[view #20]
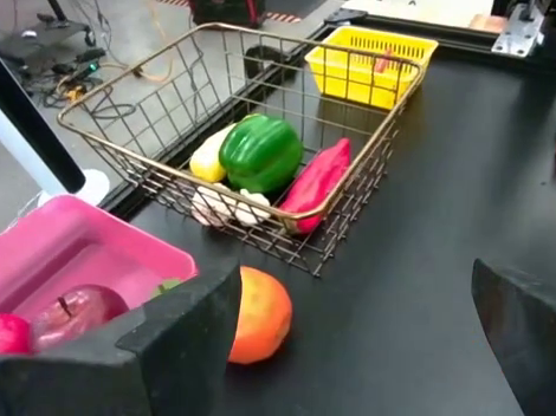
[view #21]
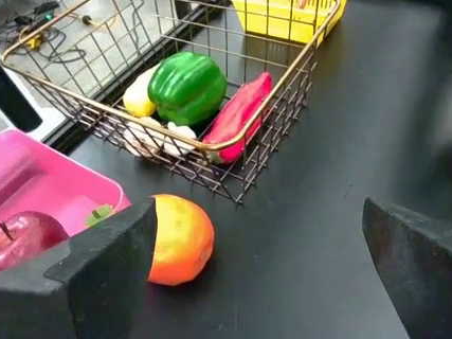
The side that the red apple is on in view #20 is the left.
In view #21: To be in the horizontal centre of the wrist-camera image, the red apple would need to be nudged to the right.
